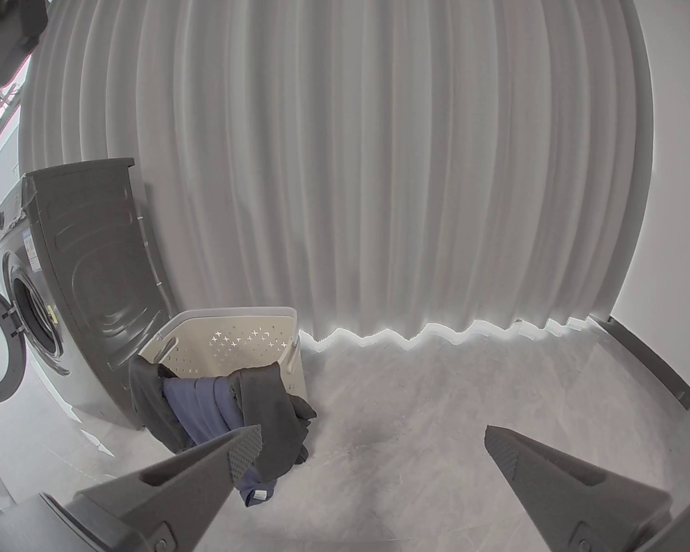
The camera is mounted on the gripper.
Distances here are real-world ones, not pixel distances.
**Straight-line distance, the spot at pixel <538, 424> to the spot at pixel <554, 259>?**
708 millimeters

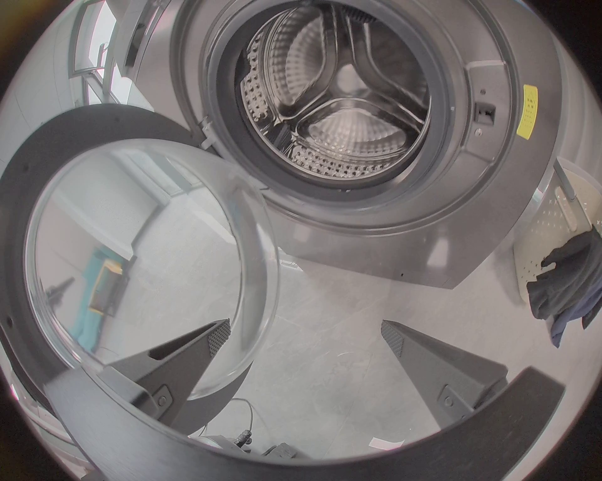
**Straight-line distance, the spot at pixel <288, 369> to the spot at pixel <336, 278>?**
342 millimeters

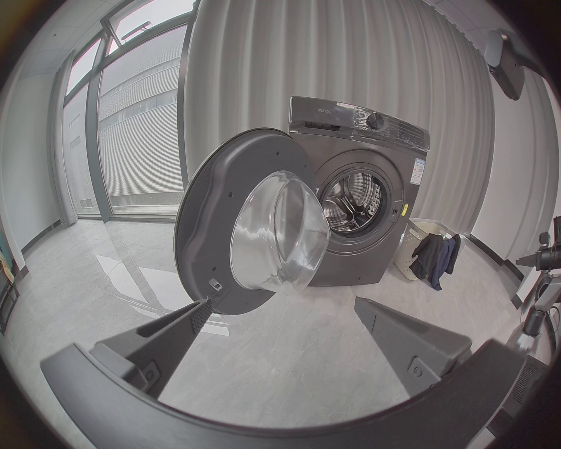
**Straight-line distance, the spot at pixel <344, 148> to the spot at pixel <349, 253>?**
461 millimeters

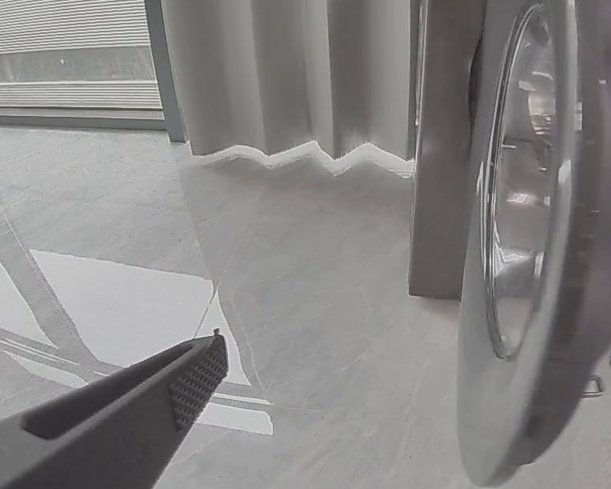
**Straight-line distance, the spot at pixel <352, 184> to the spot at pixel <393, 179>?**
118 millimeters

